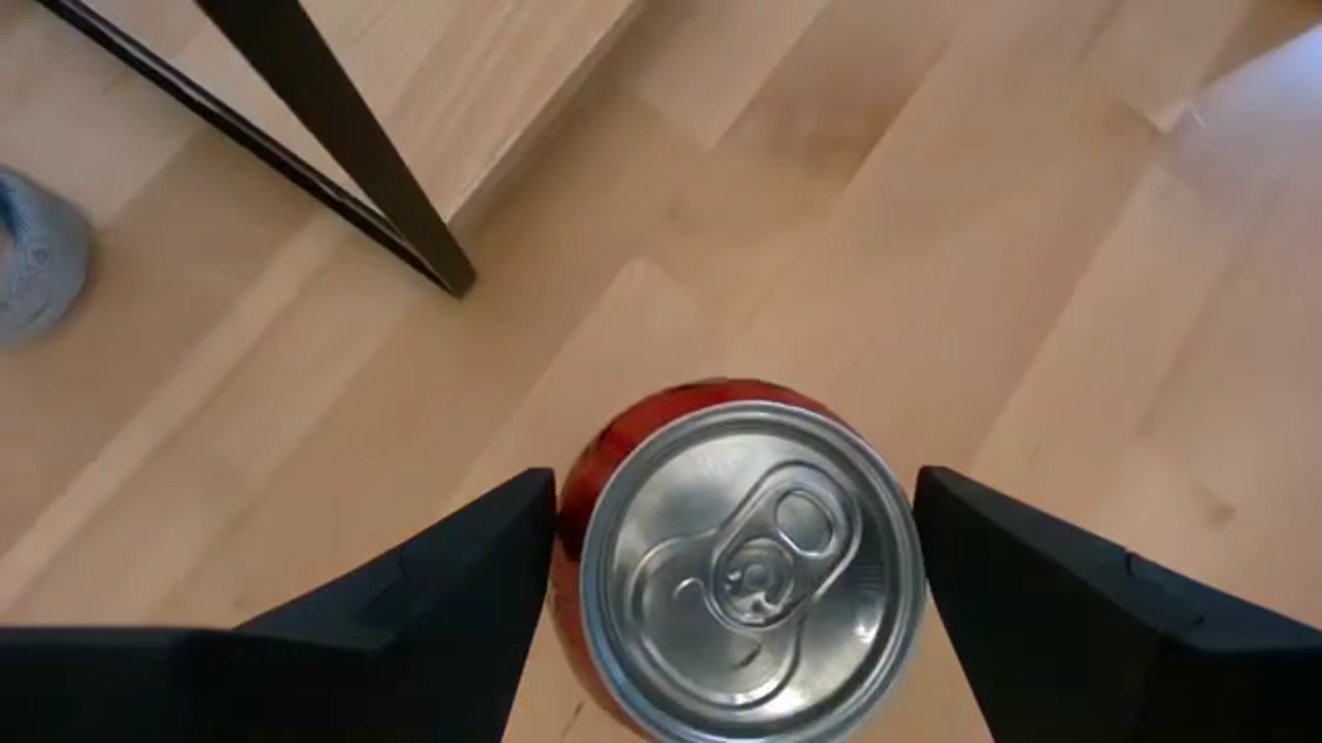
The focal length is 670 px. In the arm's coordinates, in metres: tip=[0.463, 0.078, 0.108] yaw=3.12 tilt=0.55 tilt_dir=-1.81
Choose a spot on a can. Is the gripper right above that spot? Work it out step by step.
Can: at (740, 589)
Spot straight below the gripper: (728, 495)
Error right in the image: about -0.001 m
Error up in the image: about -0.014 m
Image right, in the arm's axes = (cos(yaw), sin(yaw)) = (cos(3.12), sin(3.12)) = (-1.000, 0.022)
Image up, in the arm's axes = (-sin(yaw), cos(yaw)) = (-0.022, -1.000)
Move = error right * image right + error up * image up = -0.001 * (-1.000, 0.022) + (-0.014) * (-0.022, -1.000) = (0.001, 0.014) m
Target = tip + move = (0.463, 0.078) + (0.001, 0.014) = (0.464, 0.092) m
Distance to move = sqrt(0.001^2 + 0.014^2) = 0.014 m
Lined up (within 0.02 m)? 0.014 < 0.02, so yes
